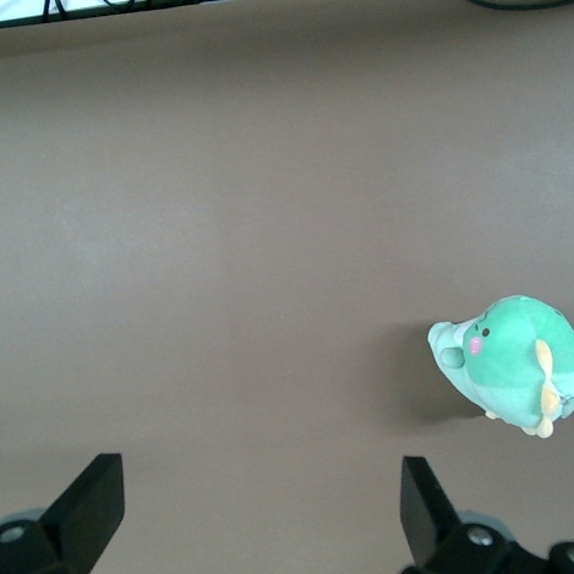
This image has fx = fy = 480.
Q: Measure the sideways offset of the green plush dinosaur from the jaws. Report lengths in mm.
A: Should be 206mm right.
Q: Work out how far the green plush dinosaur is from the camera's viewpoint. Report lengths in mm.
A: About 422mm from the camera.
